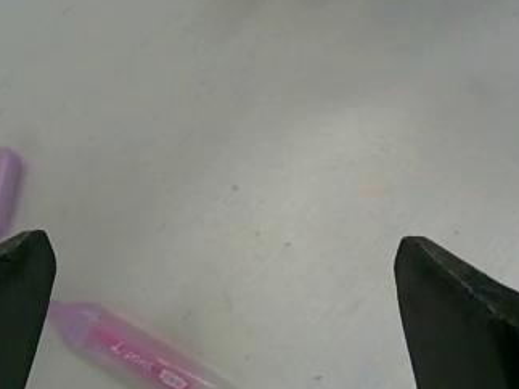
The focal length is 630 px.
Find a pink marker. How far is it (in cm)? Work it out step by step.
Pixel: (167, 376)
Edges: (127, 382), (153, 337)
Size in the image = √((153 - 127)² + (382 - 337)²) = 52 px
True size ≈ 2.5 cm
Depth = focal length × true size / size in the image = 630 × 2.5 / 52 = 30.3 cm
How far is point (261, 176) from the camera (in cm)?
31.9
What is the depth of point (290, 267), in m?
0.307
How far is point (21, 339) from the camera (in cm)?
13.3
